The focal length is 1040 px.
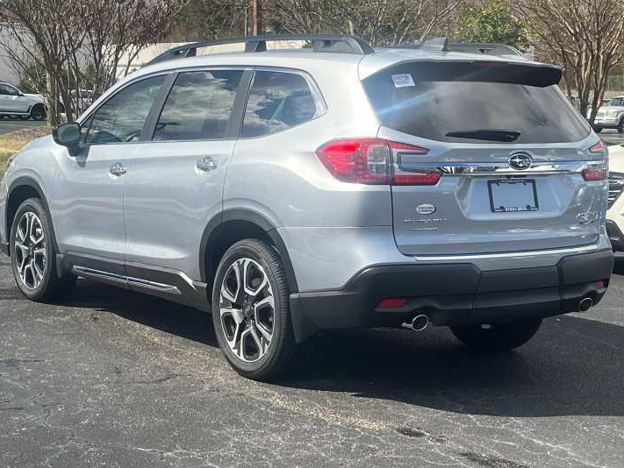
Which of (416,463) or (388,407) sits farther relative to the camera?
(388,407)

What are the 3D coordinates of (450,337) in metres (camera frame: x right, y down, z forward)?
(0.89, 0.67, 6.68)

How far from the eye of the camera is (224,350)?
18.6 feet

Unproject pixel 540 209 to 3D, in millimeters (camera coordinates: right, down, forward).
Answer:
(1145, -126, 5221)

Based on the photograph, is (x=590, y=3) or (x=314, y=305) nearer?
(x=314, y=305)

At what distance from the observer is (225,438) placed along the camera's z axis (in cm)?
458

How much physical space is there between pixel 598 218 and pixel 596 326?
1.72m

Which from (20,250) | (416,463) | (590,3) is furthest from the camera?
(590,3)

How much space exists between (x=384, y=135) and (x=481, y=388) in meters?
1.53

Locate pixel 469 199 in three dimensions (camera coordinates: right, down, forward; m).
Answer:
(0.76, -0.17, 5.00)

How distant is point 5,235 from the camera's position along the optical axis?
25.3 feet

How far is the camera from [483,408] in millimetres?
5127

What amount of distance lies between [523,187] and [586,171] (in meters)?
0.48

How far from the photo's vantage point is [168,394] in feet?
17.1

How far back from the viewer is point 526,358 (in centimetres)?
621

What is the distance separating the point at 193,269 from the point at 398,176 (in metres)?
1.50

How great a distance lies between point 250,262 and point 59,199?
2.13m

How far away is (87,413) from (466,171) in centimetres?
213

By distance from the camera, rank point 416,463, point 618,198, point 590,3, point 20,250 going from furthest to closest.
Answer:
point 590,3 → point 618,198 → point 20,250 → point 416,463

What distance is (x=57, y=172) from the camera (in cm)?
705

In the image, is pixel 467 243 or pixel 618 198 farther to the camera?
pixel 618 198

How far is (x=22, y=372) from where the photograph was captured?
5.61 metres

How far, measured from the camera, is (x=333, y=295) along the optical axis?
4.92 meters
